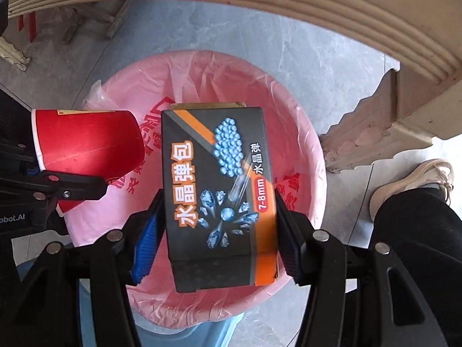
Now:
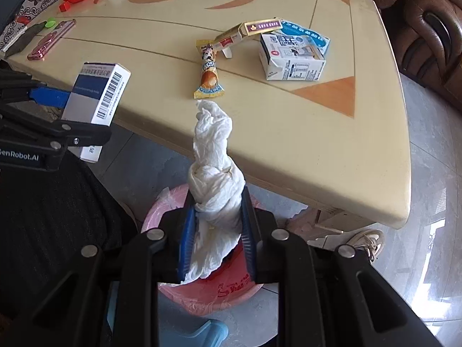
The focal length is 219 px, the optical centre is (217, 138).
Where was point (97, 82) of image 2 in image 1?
moved
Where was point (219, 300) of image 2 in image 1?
[209, 299]
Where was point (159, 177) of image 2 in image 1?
hidden
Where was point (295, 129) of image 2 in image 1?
out of view
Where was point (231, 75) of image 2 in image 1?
out of view
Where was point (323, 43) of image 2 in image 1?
out of view
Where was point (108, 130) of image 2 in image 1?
moved
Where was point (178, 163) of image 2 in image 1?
hidden
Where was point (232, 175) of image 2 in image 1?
moved
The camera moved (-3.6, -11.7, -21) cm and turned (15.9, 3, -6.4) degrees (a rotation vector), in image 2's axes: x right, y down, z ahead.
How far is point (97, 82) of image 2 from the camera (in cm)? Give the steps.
Match in image 1: it moved, so can't triangulate
Depth by eye ≈ 16.3 cm
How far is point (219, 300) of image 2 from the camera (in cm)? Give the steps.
Match in image 1: (209, 299)
Lens distortion: too large to triangulate
Depth by eye ≈ 32.2 cm
